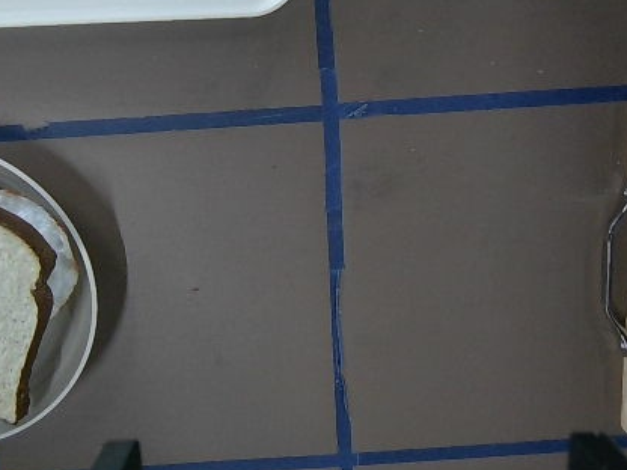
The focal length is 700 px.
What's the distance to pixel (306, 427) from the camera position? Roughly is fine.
487 millimeters
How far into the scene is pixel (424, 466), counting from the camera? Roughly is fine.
497 millimeters
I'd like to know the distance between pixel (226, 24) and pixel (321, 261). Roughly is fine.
161 millimeters
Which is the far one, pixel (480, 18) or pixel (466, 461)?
Pixel (466, 461)
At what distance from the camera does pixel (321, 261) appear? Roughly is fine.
458 millimeters
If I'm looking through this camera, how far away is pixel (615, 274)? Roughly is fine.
465 millimeters
